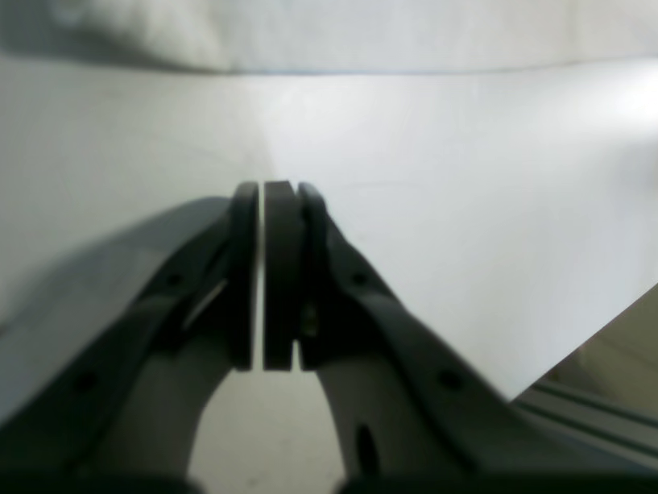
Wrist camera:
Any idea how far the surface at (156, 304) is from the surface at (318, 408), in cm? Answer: 7.5 centimeters.
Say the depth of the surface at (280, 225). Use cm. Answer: 9.4 centimeters.
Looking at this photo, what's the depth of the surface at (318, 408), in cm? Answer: 13.3 centimeters.
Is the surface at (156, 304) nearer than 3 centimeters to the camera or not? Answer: No.
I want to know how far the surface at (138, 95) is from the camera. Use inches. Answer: 3.6 inches.
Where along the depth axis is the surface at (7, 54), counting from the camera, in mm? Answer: 75 millimeters.
